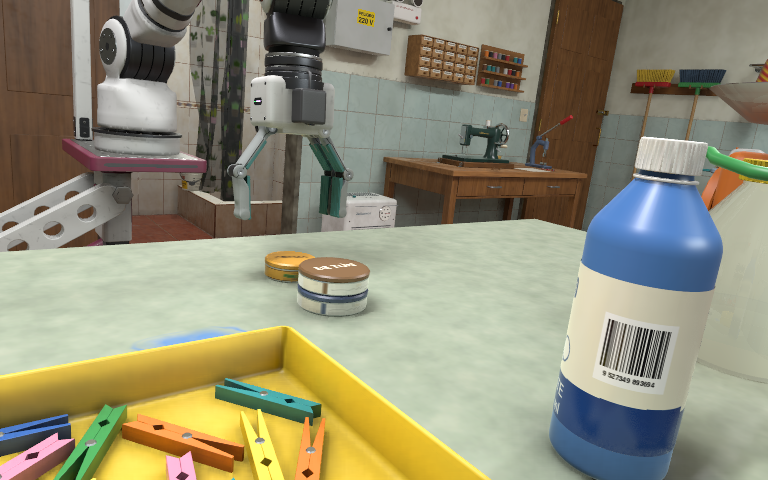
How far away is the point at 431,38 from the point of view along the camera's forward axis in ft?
9.99

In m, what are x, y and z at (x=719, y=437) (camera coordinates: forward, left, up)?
(0.379, -0.239, -0.141)

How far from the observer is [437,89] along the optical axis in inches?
130.48

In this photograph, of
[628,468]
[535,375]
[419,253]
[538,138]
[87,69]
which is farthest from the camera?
[538,138]

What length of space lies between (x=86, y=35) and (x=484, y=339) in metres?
1.11

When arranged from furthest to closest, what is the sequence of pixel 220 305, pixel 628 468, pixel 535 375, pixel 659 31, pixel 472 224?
1. pixel 659 31
2. pixel 472 224
3. pixel 220 305
4. pixel 535 375
5. pixel 628 468

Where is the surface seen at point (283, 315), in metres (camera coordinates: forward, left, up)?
(0.518, 0.098, -0.074)

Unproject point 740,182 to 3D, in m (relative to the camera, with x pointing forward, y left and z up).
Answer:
(0.688, -0.461, 0.074)

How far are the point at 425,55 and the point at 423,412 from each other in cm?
293.2

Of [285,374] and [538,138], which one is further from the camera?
[538,138]

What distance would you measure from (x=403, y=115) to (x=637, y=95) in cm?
224.0

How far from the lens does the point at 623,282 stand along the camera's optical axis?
291 millimetres

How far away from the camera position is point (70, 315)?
1.540 feet

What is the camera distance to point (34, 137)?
1975mm

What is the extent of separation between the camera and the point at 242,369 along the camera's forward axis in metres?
0.38

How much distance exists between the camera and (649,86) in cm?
412.0

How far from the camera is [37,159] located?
199.8 centimetres

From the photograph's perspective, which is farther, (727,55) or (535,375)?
(727,55)

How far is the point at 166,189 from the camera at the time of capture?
14.650ft

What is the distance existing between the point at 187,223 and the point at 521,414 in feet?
13.93

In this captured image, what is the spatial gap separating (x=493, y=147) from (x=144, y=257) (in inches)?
109.95

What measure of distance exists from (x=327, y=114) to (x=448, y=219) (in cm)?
225.4

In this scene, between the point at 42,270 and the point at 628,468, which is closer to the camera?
the point at 628,468
